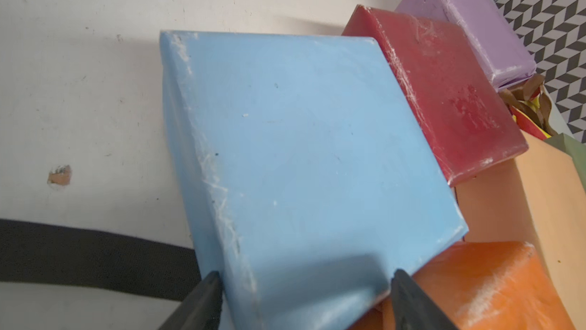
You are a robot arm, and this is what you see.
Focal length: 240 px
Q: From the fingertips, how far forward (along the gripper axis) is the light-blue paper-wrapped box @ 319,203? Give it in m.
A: ~0.018 m
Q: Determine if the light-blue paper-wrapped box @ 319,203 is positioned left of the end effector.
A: nope
